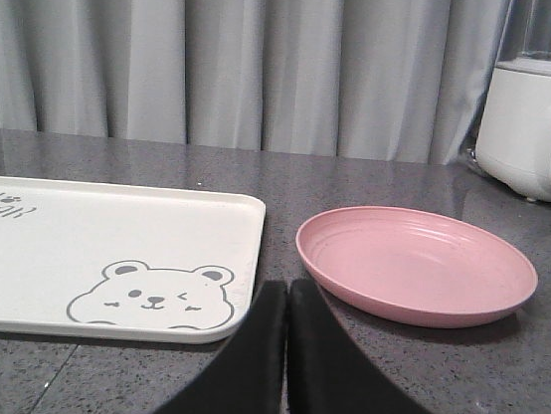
The spot at (94, 3) is how far from the camera? -> Approximately 767 millimeters.
Is the spot at (35, 40) or the spot at (48, 360) the nearer one? -> The closer one is the spot at (48, 360).
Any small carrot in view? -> No.
